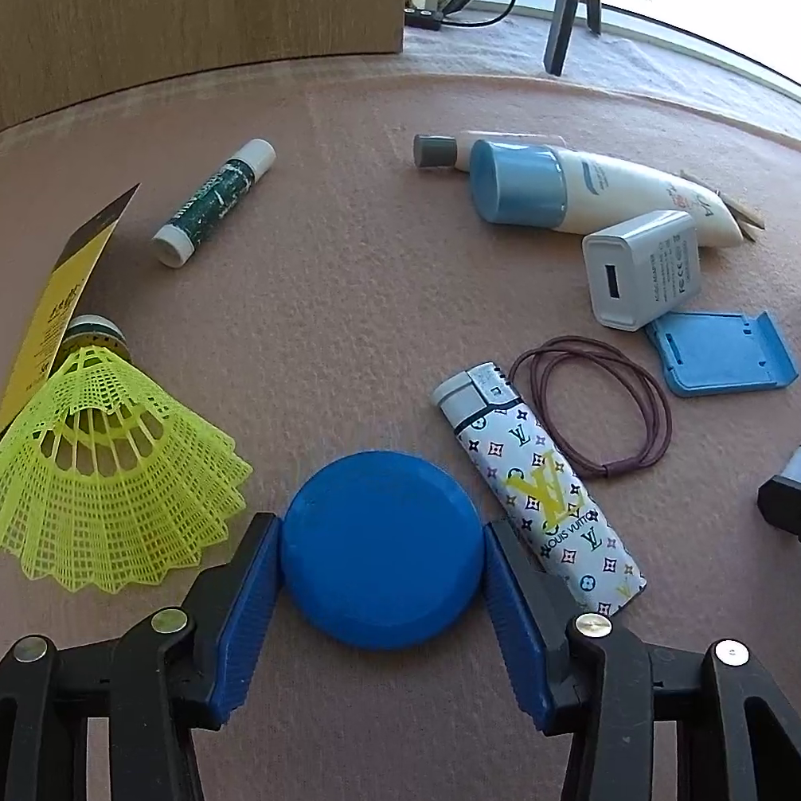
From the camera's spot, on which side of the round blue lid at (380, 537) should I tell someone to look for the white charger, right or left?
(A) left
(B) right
B
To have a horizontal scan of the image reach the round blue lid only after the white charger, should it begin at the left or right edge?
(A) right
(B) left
A
